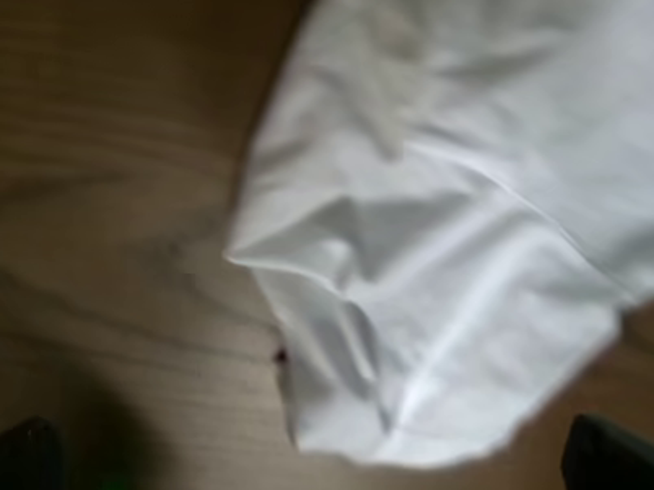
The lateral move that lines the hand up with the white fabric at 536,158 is 97 mm right.
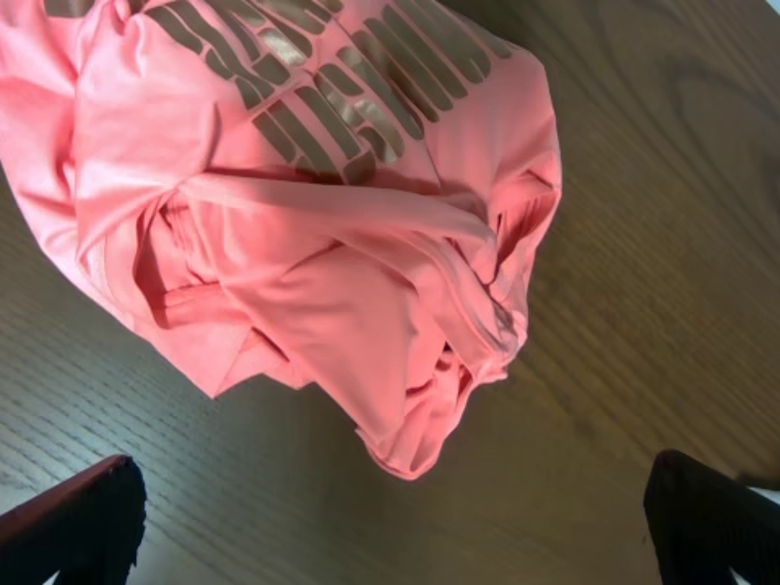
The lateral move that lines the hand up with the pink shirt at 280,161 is 51 mm left.
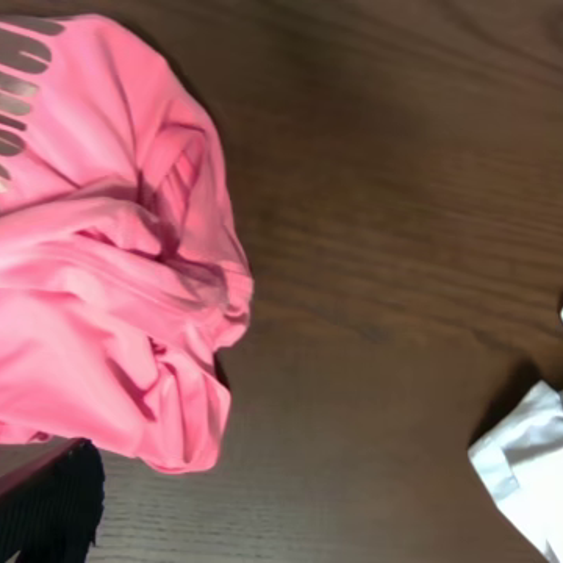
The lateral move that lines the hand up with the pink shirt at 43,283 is 137 mm left.
